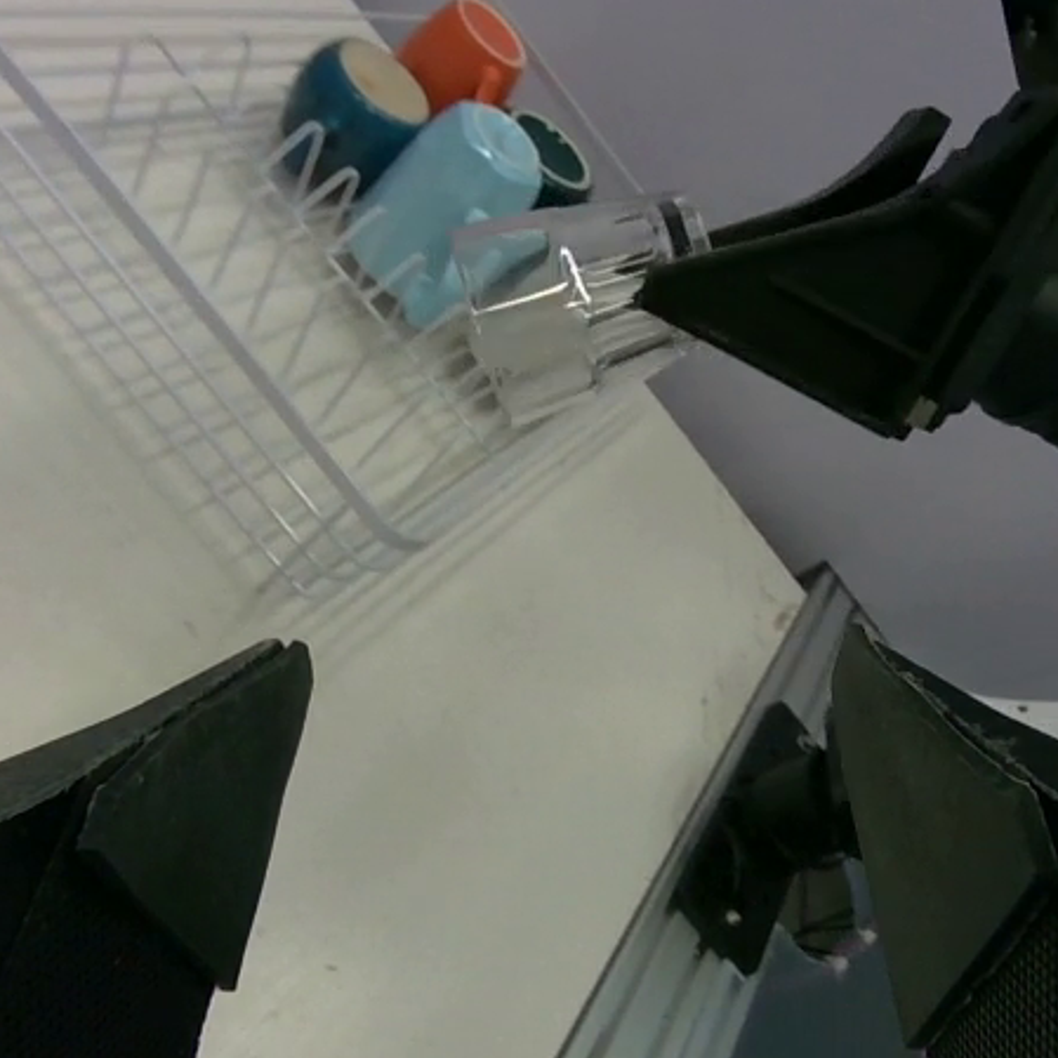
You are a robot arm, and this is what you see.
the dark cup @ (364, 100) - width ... 97 mm
